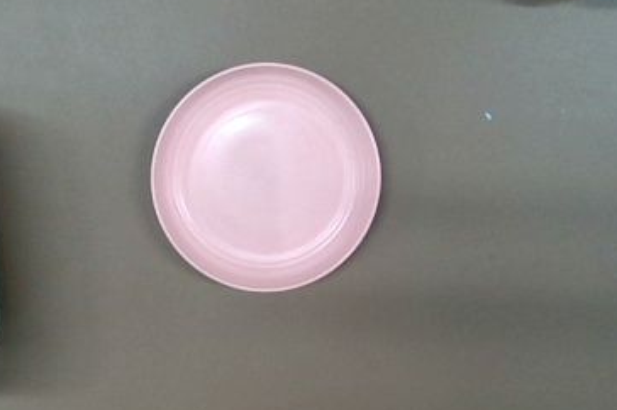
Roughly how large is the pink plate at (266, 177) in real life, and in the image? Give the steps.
Real size ≈ 20.2 cm
Opposite edges: (151, 177), (382, 177)
Size in pixels = 382 - 151 = 231 px
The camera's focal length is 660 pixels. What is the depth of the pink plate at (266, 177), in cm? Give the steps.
Depth = focal length · real size / size in pixels = 660 · 20.2 / 231 = 57.7 cm
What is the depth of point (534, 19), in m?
0.548
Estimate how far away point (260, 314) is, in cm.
61.6
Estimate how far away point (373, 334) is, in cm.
61.4
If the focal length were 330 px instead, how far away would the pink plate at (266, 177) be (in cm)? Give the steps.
Depth = focal length · real size / size in pixels = 330 · 20.2 / 231 = 28.9 cm
